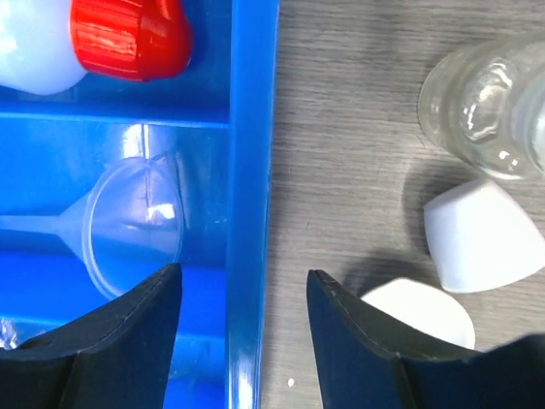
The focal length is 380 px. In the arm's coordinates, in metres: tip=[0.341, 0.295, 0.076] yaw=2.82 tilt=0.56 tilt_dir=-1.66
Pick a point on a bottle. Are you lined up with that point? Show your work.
Bottle: at (488, 101)
Spot straight below the gripper: (242, 278)
Error right in the image ≈ 0.077 m
Error up in the image ≈ 0.066 m
Image right, in the arm's axes = (cos(yaw), sin(yaw)) = (cos(2.82), sin(2.82)) = (-0.949, 0.316)
Image up, in the arm's axes = (-sin(yaw), cos(yaw)) = (-0.316, -0.949)
Move = error right × image right + error up × image up = 0.077 × (-0.949, 0.316) + 0.066 × (-0.316, -0.949) = (-0.094, -0.038) m
New position = tip + move = (0.341, 0.295) + (-0.094, -0.038) = (0.247, 0.257) m
Distance to move = √((-0.094)² + (-0.038)²) = 0.101 m
Lined up (within 0.02 m)? 0.101 ≥ 0.02, so no
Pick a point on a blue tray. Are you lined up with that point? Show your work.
Blue tray: at (20, 154)
Spot straight below the gripper: (242, 278)
Error right in the image ≈ -0.121 m
Error up in the image ≈ 0.041 m
Image right, in the arm's axes = (cos(yaw), sin(yaw)) = (cos(2.82), sin(2.82)) = (-0.949, 0.316)
Image up, in the arm's axes = (-sin(yaw), cos(yaw)) = (-0.316, -0.949)
Move = error right × image right + error up × image up = -0.121 × (-0.949, 0.316) + 0.041 × (-0.316, -0.949) = (0.102, -0.077) m
New position = tip + move = (0.341, 0.295) + (0.102, -0.077) = (0.443, 0.218) m
Distance to move = √(0.102² + (-0.077)²) = 0.128 m
Lined up (within 0.02 m)? 0.128 ≥ 0.02, so no
